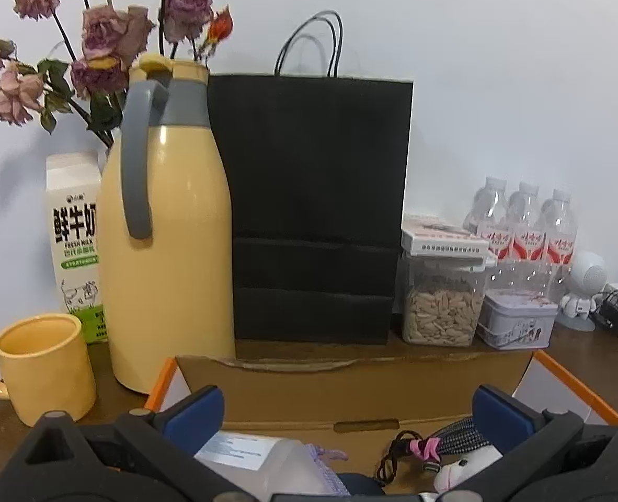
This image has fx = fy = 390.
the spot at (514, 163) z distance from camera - 55.0 cm
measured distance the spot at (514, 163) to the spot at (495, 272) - 18.1 cm
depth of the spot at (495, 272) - 53.1 cm
